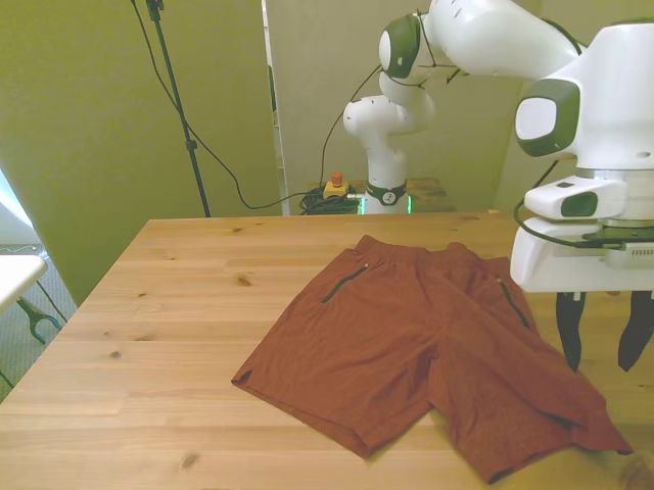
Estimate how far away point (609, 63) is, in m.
0.363
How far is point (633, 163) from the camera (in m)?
0.360
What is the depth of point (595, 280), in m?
0.409
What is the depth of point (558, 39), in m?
0.548
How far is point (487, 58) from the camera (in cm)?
58.6
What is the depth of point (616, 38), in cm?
36.0
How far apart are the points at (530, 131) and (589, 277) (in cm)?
16.9
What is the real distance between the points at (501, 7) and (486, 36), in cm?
3.8
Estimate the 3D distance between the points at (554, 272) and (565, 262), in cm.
1.4
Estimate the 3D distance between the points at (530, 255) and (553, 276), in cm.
3.4
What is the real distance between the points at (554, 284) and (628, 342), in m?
0.115
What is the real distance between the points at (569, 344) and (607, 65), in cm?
27.9
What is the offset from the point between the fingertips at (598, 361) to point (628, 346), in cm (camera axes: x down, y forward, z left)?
-2.0, -1.3, -2.4
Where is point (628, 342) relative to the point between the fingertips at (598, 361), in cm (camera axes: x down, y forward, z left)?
-2.5, -1.3, -2.4
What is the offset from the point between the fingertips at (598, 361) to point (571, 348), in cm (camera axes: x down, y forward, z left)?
-1.8, -1.3, 3.7
